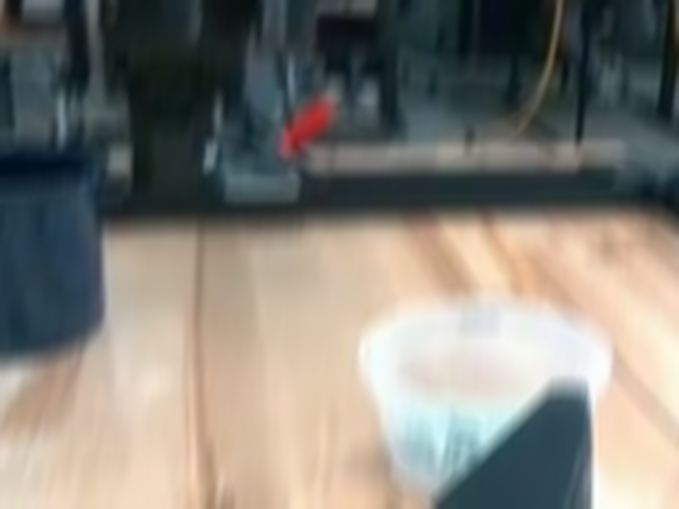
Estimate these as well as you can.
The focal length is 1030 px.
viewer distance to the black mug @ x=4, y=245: 0.528 metres.
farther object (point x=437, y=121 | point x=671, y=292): Point x=437, y=121.
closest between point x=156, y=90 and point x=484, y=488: Point x=484, y=488.
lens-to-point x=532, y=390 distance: 0.463 metres.
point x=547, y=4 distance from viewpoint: 3.657 metres.
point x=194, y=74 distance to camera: 0.715 metres.
